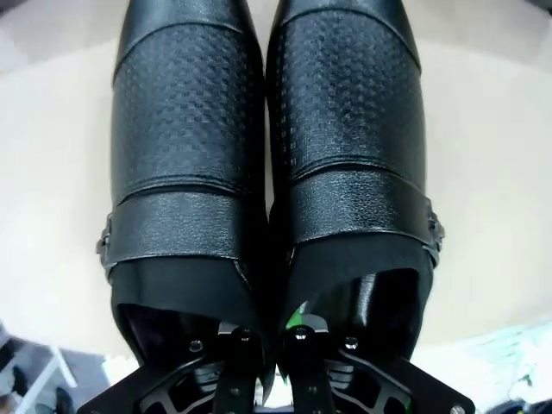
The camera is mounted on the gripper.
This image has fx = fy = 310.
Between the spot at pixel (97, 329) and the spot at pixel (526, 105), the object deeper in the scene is the spot at pixel (97, 329).
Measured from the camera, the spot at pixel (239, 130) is 4.7 inches away.
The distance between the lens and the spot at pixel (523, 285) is 11.3 inches.
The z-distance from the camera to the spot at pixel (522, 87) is 8.9 inches.
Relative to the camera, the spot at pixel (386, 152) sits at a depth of 4.4 inches.
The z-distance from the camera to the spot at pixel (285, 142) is 4.8 inches.
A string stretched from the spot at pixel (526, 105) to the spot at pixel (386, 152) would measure 10.2 inches.
